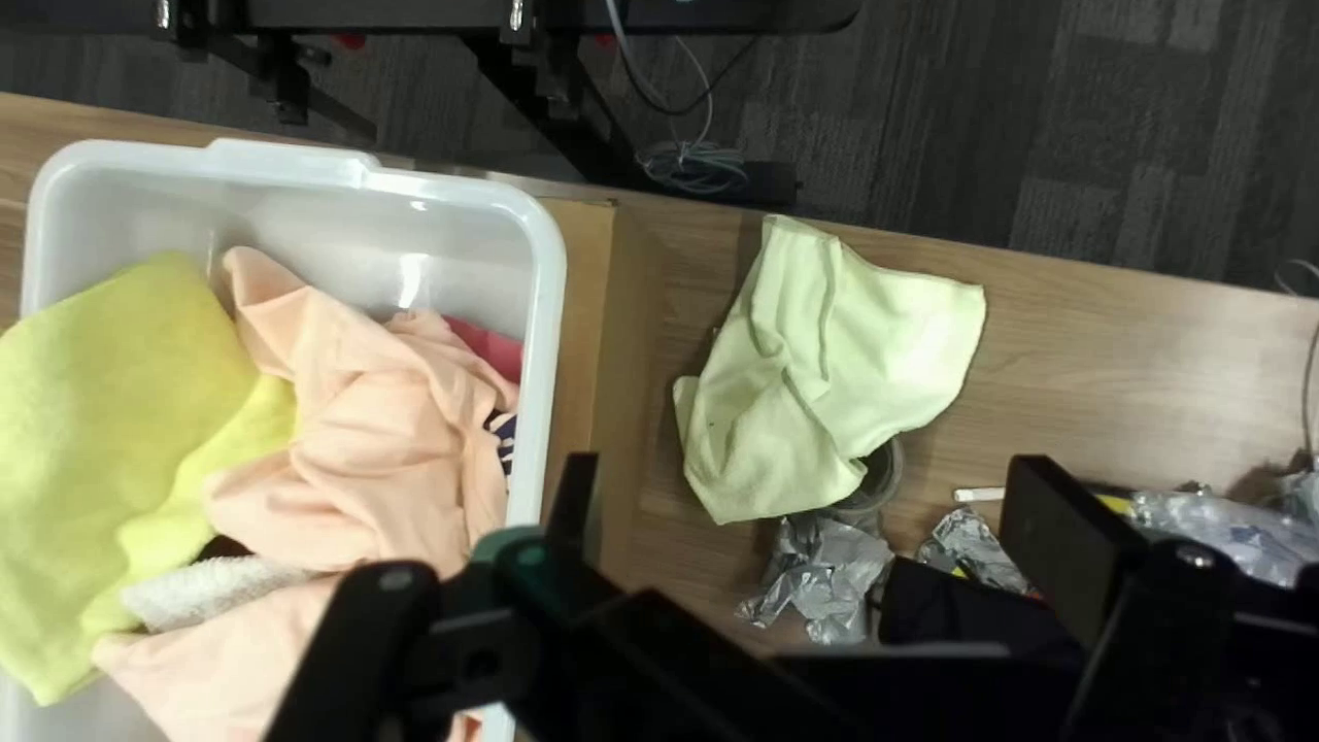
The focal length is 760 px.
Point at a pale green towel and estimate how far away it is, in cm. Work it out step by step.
Pixel: (835, 351)
Edges: (744, 522), (882, 268)
Apparent size = √((882 − 744)² + (522 − 268)²) = 289 px
True size ≈ 25.1 cm
Distance = focal length × true size / apparent size = 760 × 25.1 / 289 = 66.0 cm
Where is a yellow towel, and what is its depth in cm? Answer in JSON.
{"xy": [125, 382], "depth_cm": 38.7}
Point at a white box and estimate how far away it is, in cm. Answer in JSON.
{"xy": [548, 310], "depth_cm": 33.7}
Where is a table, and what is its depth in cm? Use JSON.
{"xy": [1092, 362], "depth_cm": 65.1}
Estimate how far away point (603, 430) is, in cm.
47.6
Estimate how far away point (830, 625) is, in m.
0.680
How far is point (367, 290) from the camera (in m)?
0.446
